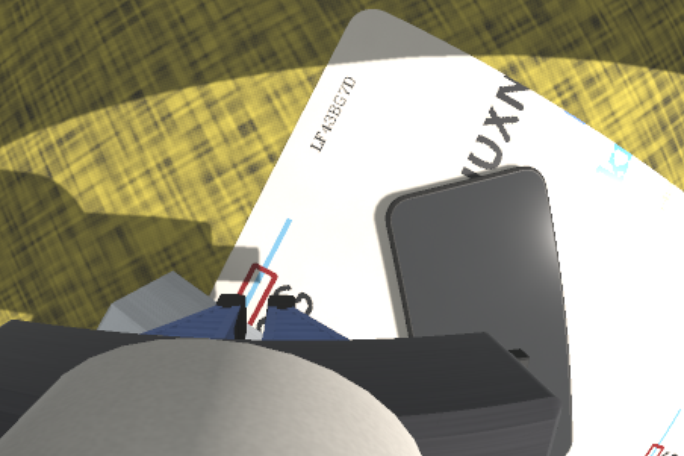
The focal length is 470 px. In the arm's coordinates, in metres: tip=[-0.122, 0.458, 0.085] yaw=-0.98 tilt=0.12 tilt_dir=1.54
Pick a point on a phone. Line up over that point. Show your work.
Phone: at (488, 271)
Spot straight below the gripper: (278, 280)
Offset right in the picture ≈ 0.090 m
Offset up in the picture ≈ 0.005 m
Picture right, in the arm's axes = (cos(yaw), sin(yaw)) = (cos(-0.98), sin(-0.98)) = (0.557, -0.830)
Picture up, in the arm's axes = (-sin(yaw), cos(yaw)) = (0.830, 0.557)
Move = offset right × picture right + offset up × picture up = 0.090 × (0.557, -0.830) + 0.005 × (0.830, 0.557) = (0.054, -0.072) m
Target = tip + move = (-0.122, 0.458) + (0.054, -0.072) = (-0.068, 0.386) m
Length of the move = √(0.054² + (-0.072)²) = 0.090 m
Lined up before moving (within 0.02 m)? 0.090 ≥ 0.02, so no
